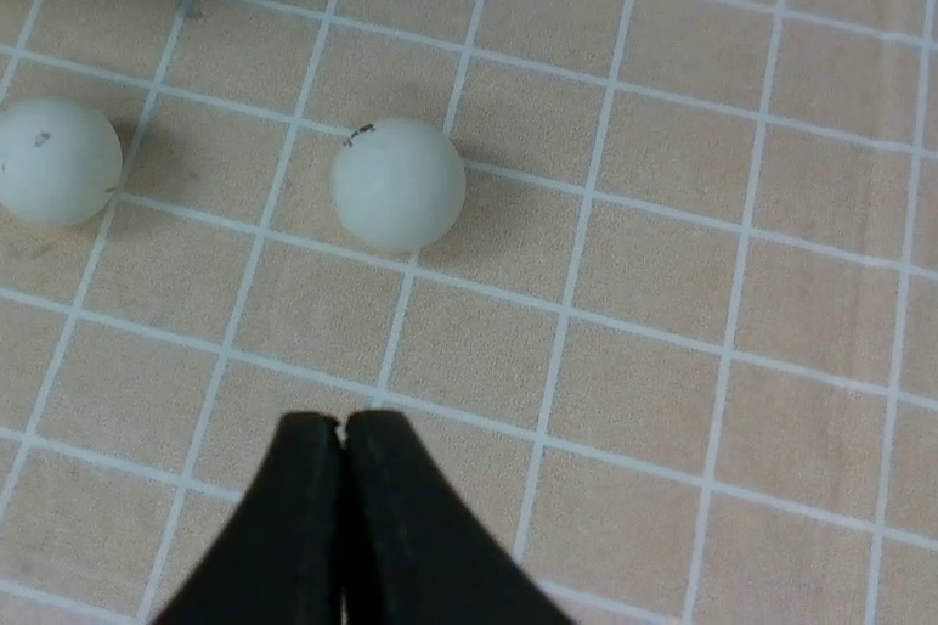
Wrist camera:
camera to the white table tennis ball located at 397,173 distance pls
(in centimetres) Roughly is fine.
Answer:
31 centimetres
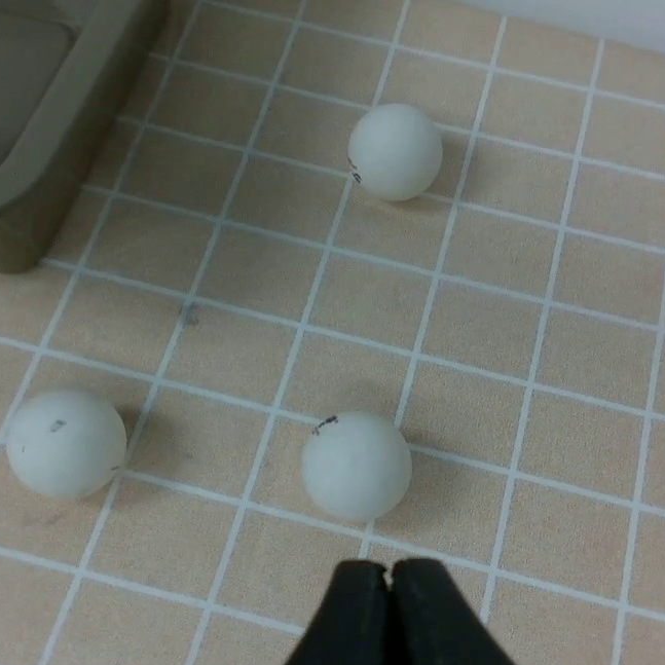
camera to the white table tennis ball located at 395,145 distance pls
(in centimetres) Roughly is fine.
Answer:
38 centimetres
